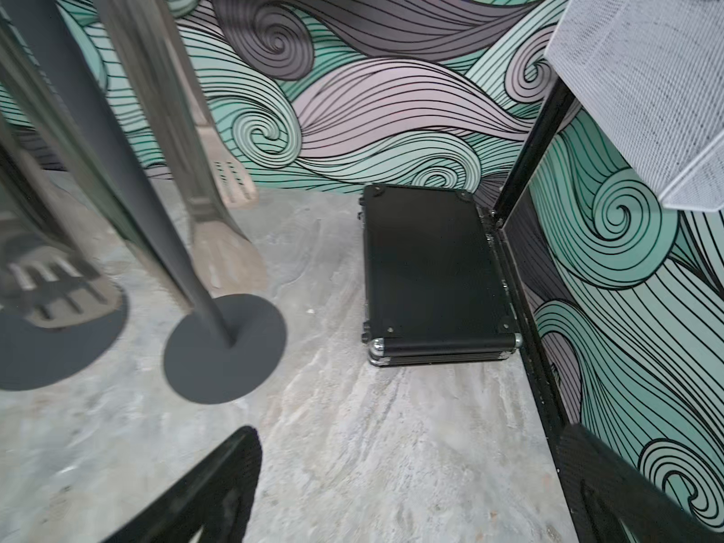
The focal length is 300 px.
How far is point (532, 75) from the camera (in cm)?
50.2
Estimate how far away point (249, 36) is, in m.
0.444
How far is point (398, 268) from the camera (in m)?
0.461
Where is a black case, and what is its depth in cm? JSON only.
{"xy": [440, 315], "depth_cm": 42.7}
